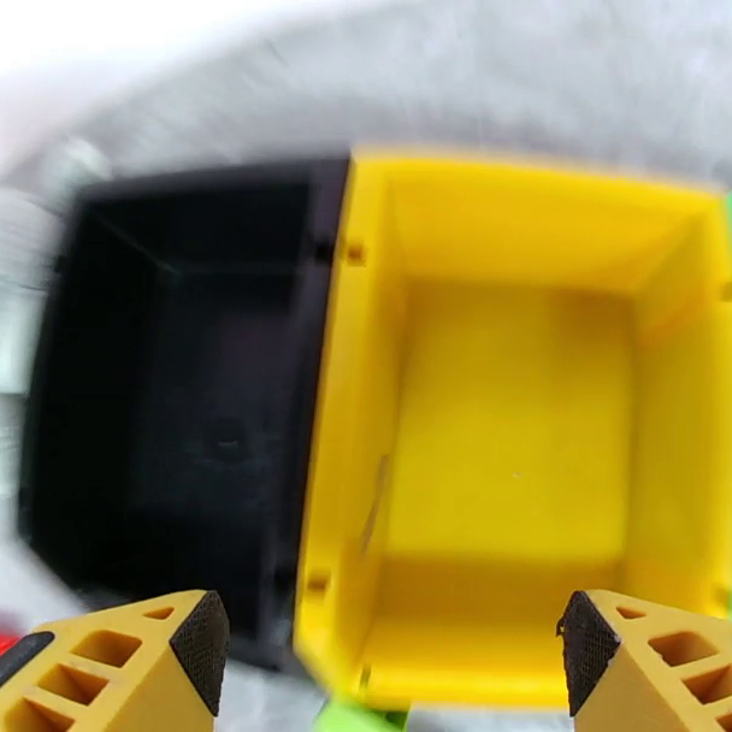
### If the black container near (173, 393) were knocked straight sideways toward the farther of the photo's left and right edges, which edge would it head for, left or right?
Right

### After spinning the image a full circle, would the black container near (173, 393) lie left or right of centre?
Left

